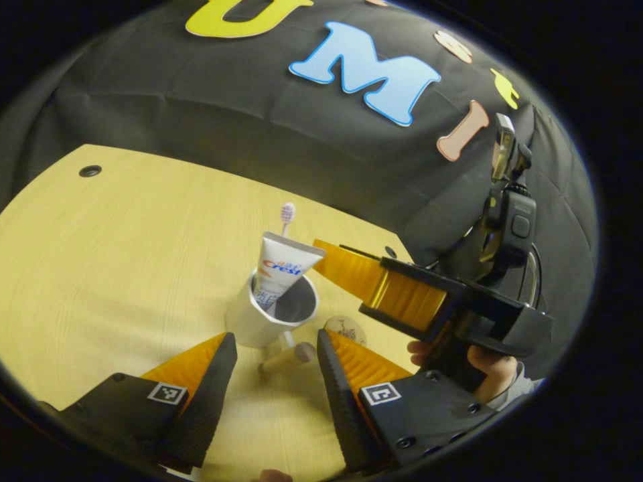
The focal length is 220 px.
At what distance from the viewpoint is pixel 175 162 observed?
0.443 metres

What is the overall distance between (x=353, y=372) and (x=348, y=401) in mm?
25

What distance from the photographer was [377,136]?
1.869ft

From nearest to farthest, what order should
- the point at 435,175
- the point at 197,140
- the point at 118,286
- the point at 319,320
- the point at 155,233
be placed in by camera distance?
the point at 118,286, the point at 155,233, the point at 319,320, the point at 197,140, the point at 435,175

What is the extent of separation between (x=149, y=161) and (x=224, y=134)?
0.226m

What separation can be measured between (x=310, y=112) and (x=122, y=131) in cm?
58.1

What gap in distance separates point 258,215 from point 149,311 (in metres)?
0.339

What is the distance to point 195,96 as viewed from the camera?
37.4 centimetres

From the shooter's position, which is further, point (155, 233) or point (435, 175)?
point (435, 175)

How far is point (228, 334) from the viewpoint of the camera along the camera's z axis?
0.127 metres

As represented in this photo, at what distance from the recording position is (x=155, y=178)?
360 millimetres

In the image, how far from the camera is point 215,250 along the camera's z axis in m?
0.326

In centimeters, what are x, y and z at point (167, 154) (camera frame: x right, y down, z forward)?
(-44.8, -31.2, 47.7)

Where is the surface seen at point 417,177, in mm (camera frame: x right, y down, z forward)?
(351, -251, 682)

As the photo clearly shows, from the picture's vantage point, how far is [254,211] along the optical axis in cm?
47.7

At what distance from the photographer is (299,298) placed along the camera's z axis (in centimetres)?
25.0

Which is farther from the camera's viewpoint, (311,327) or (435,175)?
(435,175)

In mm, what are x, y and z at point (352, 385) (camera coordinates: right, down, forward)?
(19, 75, 78)

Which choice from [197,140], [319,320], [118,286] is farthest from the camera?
[197,140]

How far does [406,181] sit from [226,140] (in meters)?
0.604

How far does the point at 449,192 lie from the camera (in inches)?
26.39

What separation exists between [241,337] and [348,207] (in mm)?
622

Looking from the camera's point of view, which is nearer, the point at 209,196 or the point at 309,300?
the point at 309,300
